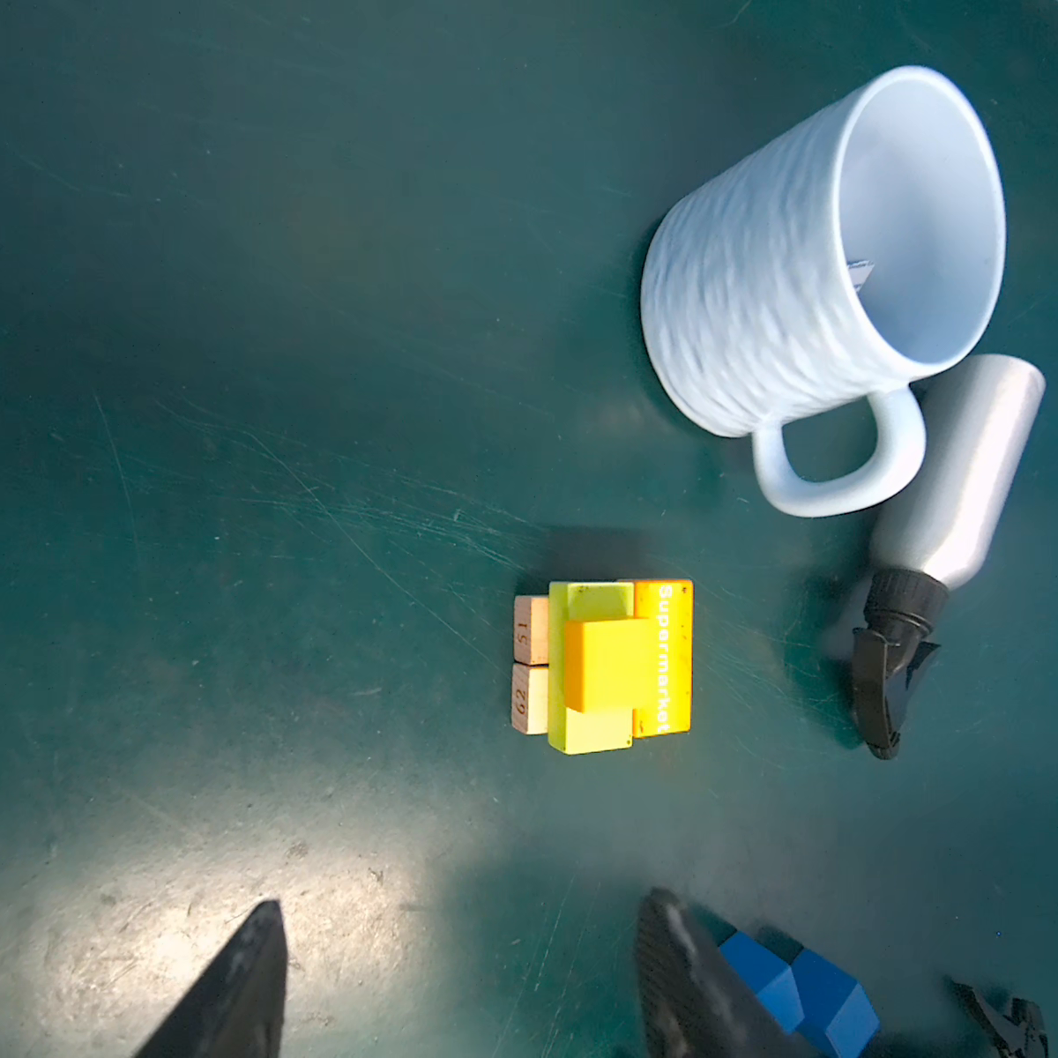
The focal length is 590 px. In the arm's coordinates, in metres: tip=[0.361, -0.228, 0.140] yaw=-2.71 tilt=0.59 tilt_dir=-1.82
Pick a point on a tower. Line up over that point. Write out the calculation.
Tower: at (604, 659)
Spot straight below the gripper: (315, 729)
Error right in the image: about 0.092 m
Error up in the image: about 0.024 m
Image right, in the arm's axes = (cos(yaw), sin(yaw)) = (cos(-2.71), sin(-2.71)) = (-0.908, -0.418)
Image up, in the arm's axes = (-sin(yaw), cos(yaw)) = (0.418, -0.908)
Move = error right * image right + error up * image up = 0.092 * (-0.908, -0.418) + 0.024 * (0.418, -0.908) = (-0.074, -0.060) m
Target = tip + move = (0.361, -0.228) + (-0.074, -0.060) = (0.287, -0.288) m
Length of the move = sqrt((-0.074)^2 + (-0.060)^2) = 0.095 m
Already lined up (within 0.02 m)? 0.095 >= 0.02, so no
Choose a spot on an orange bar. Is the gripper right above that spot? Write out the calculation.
Orange bar: at (672, 655)
Spot straight below the gripper: (315, 729)
Error right in the image: about 0.134 m
Error up in the image: about 0.021 m
Image right, in the arm's axes = (cos(yaw), sin(yaw)) = (cos(-2.71), sin(-2.71)) = (-0.908, -0.418)
Image up, in the arm's axes = (-sin(yaw), cos(yaw)) = (0.418, -0.908)
Move = error right * image right + error up * image up = 0.134 * (-0.908, -0.418) + 0.021 * (0.418, -0.908) = (-0.113, -0.075) m
Target = tip + move = (0.361, -0.228) + (-0.113, -0.075) = (0.248, -0.303) m
Length of the move = sqrt((-0.113)^2 + (-0.075)^2) = 0.136 m
Lined up (within 0.02 m)? 0.136 >= 0.02, so no
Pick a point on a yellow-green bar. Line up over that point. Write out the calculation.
Yellow-green bar: at (591, 733)
Spot straight below the gripper: (315, 729)
Error right in the image: about 0.096 m
Error up in the image: about -0.004 m
Image right, in the arm's axes = (cos(yaw), sin(yaw)) = (cos(-2.71), sin(-2.71)) = (-0.908, -0.418)
Image up, in the arm's axes = (-sin(yaw), cos(yaw)) = (0.418, -0.908)
Move = error right * image right + error up * image up = 0.096 * (-0.908, -0.418) + (-0.004) * (0.418, -0.908) = (-0.089, -0.036) m
Target = tip + move = (0.361, -0.228) + (-0.089, -0.036) = (0.272, -0.264) m
Length of the move = sqrt((-0.089)^2 + (-0.036)^2) = 0.096 m
Already lined up (within 0.02 m)? 0.096 >= 0.02, so no
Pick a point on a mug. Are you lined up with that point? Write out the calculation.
Mug: at (760, 302)
Spot straight below the gripper: (315, 729)
Error right in the image: about 0.142 m
Error up in the image: about 0.139 m
Image right, in the arm's axes = (cos(yaw), sin(yaw)) = (cos(-2.71), sin(-2.71)) = (-0.908, -0.418)
Image up, in the arm's axes = (-sin(yaw), cos(yaw)) = (0.418, -0.908)
Move = error right * image right + error up * image up = 0.142 * (-0.908, -0.418) + 0.139 * (0.418, -0.908) = (-0.071, -0.186) m
Target = tip + move = (0.361, -0.228) + (-0.071, -0.186) = (0.290, -0.414) m
Length of the move = sqrt((-0.071)^2 + (-0.186)^2) = 0.199 m
Lined up (within 0.02 m)? 0.199 >= 0.02, so no
